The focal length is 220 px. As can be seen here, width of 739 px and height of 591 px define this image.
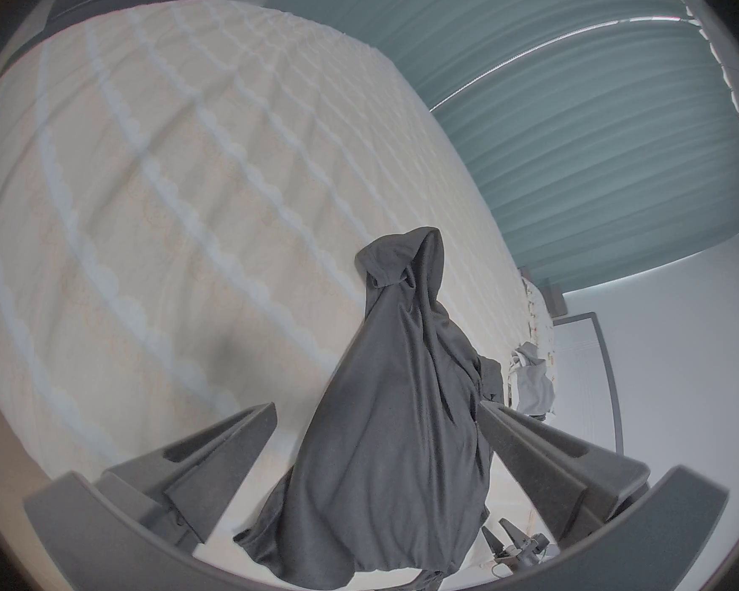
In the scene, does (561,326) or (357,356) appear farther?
(561,326)

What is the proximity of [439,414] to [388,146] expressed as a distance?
0.47m

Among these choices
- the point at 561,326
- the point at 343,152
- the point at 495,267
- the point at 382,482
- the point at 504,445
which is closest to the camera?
the point at 504,445

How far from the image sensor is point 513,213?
130.4 centimetres

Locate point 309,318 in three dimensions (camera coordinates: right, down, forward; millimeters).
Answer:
(-52, 19, 185)

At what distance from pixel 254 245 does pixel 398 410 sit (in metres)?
0.21

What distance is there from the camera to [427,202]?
0.43 metres

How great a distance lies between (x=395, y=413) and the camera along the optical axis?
0.21 meters

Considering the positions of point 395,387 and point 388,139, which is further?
point 388,139

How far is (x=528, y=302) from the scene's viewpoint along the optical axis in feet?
3.77

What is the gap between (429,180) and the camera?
485 mm

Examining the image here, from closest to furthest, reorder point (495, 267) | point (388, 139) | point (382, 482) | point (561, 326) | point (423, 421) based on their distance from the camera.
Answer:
1. point (382, 482)
2. point (423, 421)
3. point (388, 139)
4. point (495, 267)
5. point (561, 326)

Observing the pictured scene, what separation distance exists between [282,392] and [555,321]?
6.130ft

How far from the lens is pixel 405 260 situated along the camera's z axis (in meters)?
0.25

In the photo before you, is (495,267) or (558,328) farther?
(558,328)

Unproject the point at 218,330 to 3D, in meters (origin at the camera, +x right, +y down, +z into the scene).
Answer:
(-0.104, 0.023, 0.132)

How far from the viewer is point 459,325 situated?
382 millimetres

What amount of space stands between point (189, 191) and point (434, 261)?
26.1cm

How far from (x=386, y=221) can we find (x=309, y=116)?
0.609 ft

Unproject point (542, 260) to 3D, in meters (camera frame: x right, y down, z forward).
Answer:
(1.360, -0.281, 1.434)

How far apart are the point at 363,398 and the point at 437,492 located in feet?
0.68

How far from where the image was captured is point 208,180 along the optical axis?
144 millimetres

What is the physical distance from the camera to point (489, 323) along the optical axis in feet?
1.70
